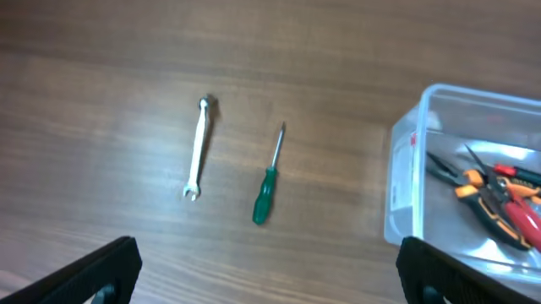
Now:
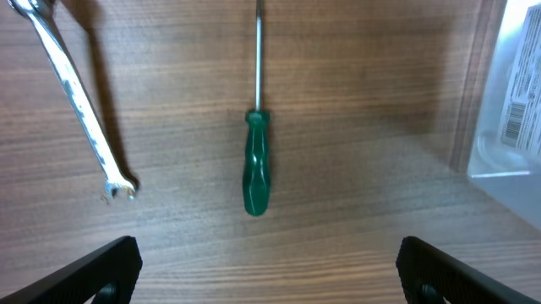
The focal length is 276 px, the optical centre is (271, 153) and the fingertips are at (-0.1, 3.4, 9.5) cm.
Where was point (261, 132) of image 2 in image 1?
[271, 177]
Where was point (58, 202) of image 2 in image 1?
[156, 190]
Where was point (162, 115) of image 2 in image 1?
[227, 161]
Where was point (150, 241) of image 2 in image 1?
[189, 230]
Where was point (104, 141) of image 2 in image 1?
[196, 165]
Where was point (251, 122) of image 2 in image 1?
[268, 171]
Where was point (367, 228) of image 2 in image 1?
[322, 263]
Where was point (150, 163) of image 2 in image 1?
[211, 183]
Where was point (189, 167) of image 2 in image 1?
[229, 190]
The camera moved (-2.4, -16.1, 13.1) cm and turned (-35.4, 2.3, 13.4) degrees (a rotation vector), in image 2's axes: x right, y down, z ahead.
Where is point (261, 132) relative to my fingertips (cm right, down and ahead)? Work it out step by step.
Same point in image 1: (271, 177)
Lens distortion: small
Corrected for the turn = (271, 177) rotated by (35.4, -2.3, -13.4) degrees = (243, -7)
Disparity in y = -7 - 132 = -139 px
Pixels from centre = -7 - 153 = -160 px
Depth = (focal length * move down - pixels from centre * move ahead) / disparity = (276 * (-16.1) - (-160) * 13.1) / (-139) = (-4443.6 - (-2096)) / (-139) = -2347.6 / (-139) = 16.9 cm
Right of the camera = (x - centre x) * depth / focal length = (261 - 271) * 16.9 / 276 = -0.6 cm
Down from the camera = (y - centre y) * depth / focal length = (132 - 153) * 16.9 / 276 = -1.3 cm
From the fingertips = (right, down, depth) - fingertips = (-0.6, -1.3, 16.9) - (-0.1, 3.4, 9.5) = (-0.5, -4.7, 7.4) cm
Between the fingers? no
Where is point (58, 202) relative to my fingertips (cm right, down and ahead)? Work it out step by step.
Same point in image 1: (156, 190)
Lens distortion: small
Corrected for the turn = (156, 190) rotated by (35.4, -2.3, -13.4) degrees = (123, 41)
Disparity in y = 41 - 202 = -161 px
Pixels from centre = 41 - 153 = -112 px
Depth = (focal length * move down - pixels from centre * move ahead) / disparity = (276 * (-16.1) - (-112) * 13.1) / (-161) = (-4443.6 - (-1467.2)) / (-161) = -2976.4 / (-161) = 18.5 cm
Right of the camera ≈ -14.5 cm
Down from the camera ≈ 3.3 cm
From the fingertips = (right, down, depth) - fingertips = (-14.5, 3.3, 18.5) - (-0.1, 3.4, 9.5) = (-14.4, -0.1, 9.0) cm
Between the fingers? no
